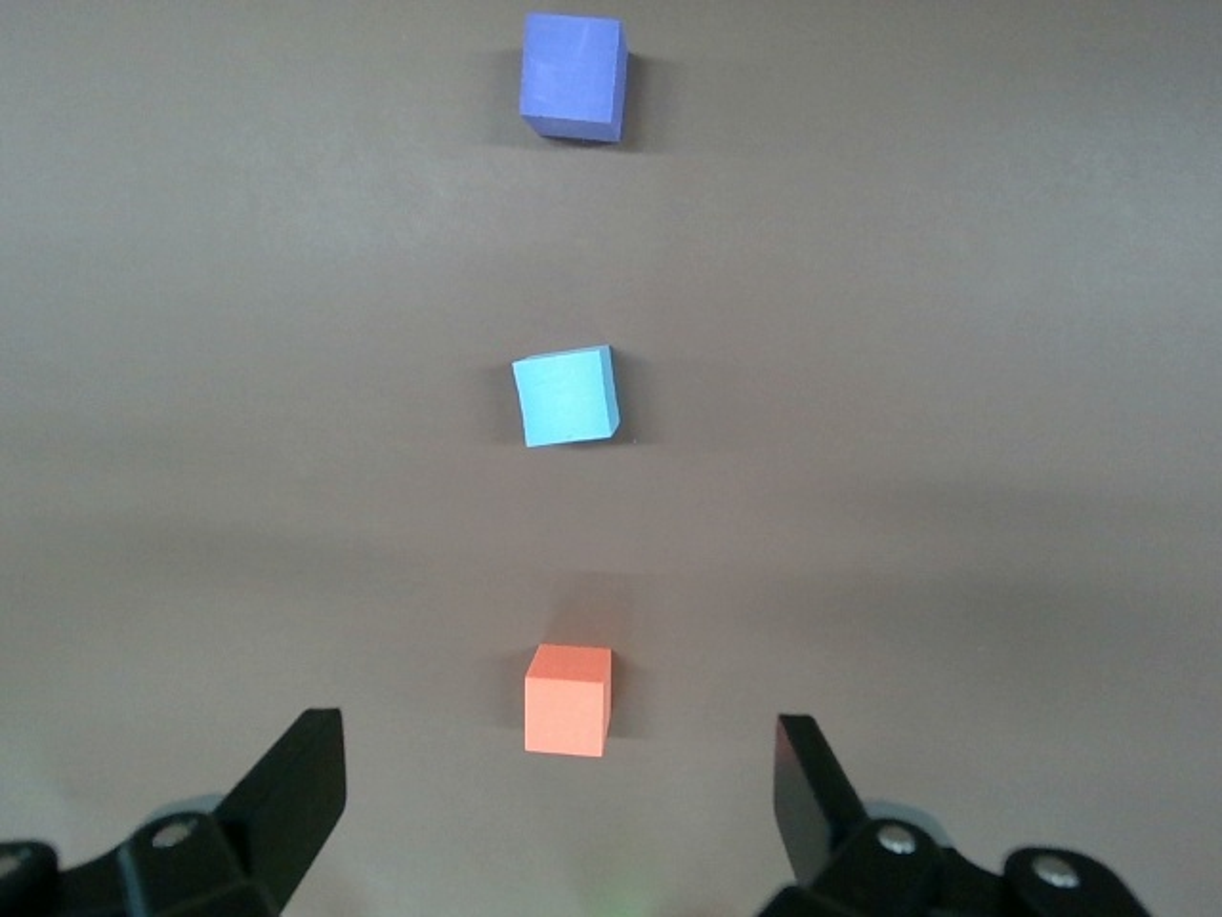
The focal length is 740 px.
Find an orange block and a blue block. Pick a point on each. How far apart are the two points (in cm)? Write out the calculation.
Orange block: pixel (566, 677), depth ≈ 56.5 cm
Blue block: pixel (566, 390), depth ≈ 50.2 cm
Offset in the image plane ≈ 21.3 cm
Depth offset = 56.5 − 50.2 = 6.3 cm
Distance = √(offset in the image plane² + depth offset²) = √(21.3² + 6.3²) = 22.2 cm
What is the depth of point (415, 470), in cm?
58.8
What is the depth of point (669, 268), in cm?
53.7
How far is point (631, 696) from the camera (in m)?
0.615
